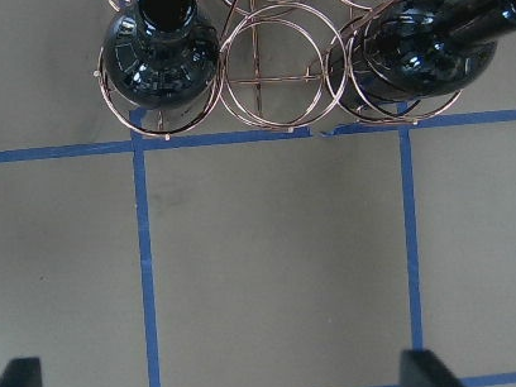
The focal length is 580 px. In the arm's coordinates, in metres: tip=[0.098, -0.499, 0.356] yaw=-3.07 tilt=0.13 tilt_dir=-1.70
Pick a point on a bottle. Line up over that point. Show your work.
Bottle: at (161, 43)
Where the gripper would land: (179, 229)
Error right in the picture ~ -0.015 m
Error up in the picture ~ 0.114 m
Picture right, in the arm's axes = (cos(yaw), sin(yaw)) = (cos(-3.07), sin(-3.07)) = (-0.997, -0.072)
Picture up, in the arm's axes = (-sin(yaw), cos(yaw)) = (0.072, -0.997)
Move = error right * picture right + error up * picture up = -0.015 * (-0.997, -0.072) + 0.114 * (0.072, -0.997) = (0.023, -0.113) m
New position = tip + move = (0.098, -0.499) + (0.023, -0.113) = (0.121, -0.612) m
Distance to move = sqrt(0.023**2 + (-0.113)**2) = 0.115 m
Lined up already (within 0.02 m)? 0.115 >= 0.02, so no
